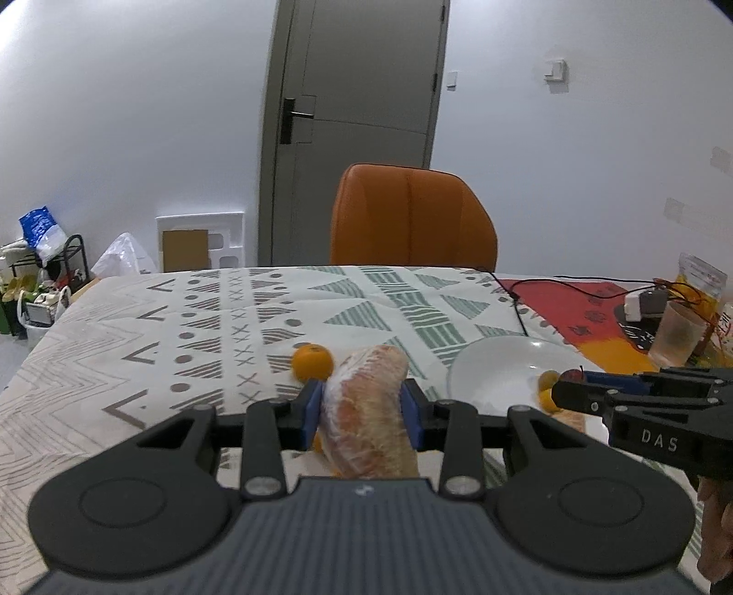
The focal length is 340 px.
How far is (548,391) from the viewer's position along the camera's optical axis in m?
0.291

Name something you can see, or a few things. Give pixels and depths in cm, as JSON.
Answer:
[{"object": "peeled citrus segment", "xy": [366, 408], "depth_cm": 13.0}]

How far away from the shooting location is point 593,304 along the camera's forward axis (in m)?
0.576

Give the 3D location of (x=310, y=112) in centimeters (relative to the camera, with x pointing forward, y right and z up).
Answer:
(143.3, -25.3, 92.7)

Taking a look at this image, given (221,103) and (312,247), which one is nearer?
(221,103)

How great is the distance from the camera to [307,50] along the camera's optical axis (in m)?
1.269

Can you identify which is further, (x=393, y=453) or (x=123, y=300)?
(x=123, y=300)

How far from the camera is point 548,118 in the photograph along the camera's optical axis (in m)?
0.911

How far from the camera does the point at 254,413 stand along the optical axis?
0.090 metres

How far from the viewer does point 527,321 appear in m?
0.448

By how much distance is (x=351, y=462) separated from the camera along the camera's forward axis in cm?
11.9

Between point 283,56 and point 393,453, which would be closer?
point 393,453

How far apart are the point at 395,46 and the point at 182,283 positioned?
5.383ft

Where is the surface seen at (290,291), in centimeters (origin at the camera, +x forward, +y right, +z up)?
(45.1, -9.8, 1.8)

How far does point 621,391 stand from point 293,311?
35.0 centimetres

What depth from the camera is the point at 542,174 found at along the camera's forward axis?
99.8cm

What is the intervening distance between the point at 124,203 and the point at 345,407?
177.2cm

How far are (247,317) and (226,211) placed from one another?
1359 millimetres
